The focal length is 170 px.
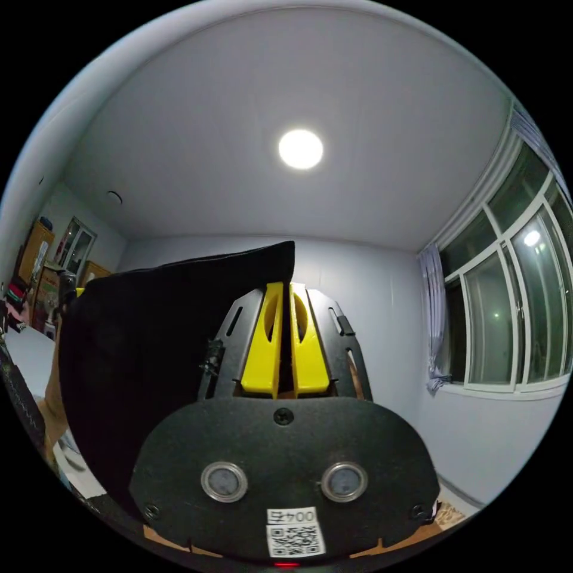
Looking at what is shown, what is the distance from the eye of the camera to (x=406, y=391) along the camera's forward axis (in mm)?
1776

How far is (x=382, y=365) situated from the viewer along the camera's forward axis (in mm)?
1934

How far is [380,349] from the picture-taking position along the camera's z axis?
2.011 metres

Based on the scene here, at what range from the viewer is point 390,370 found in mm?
1905
